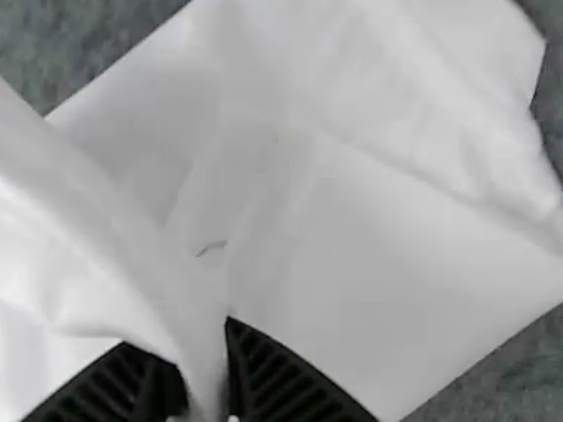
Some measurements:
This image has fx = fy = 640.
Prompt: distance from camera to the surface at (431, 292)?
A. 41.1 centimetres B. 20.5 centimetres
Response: B

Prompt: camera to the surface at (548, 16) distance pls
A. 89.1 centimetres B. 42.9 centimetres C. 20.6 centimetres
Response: C

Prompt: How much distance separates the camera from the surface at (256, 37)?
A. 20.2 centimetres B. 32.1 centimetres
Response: A

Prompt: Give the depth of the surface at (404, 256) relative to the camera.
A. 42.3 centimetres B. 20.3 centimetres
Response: B

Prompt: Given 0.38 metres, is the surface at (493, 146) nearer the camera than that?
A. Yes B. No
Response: A

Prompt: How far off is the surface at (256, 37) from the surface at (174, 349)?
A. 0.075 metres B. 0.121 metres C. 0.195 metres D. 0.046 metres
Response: B

